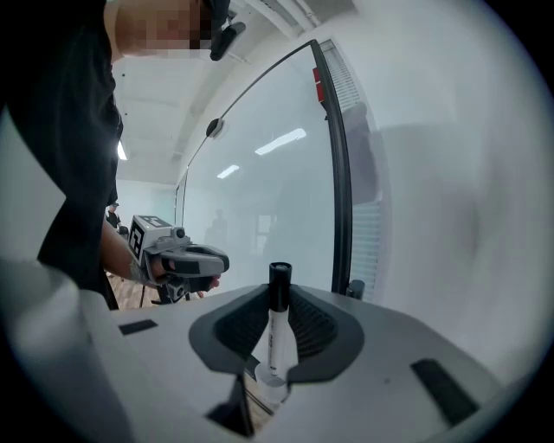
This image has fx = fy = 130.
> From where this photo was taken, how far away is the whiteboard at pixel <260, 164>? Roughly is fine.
28 cm
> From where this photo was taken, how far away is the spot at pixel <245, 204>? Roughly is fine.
31 cm
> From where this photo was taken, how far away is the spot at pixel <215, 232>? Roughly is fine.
44 cm
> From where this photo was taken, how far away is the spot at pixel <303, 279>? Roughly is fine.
19 cm
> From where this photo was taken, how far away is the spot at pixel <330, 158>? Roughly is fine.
17 cm
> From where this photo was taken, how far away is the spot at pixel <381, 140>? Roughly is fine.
13 cm
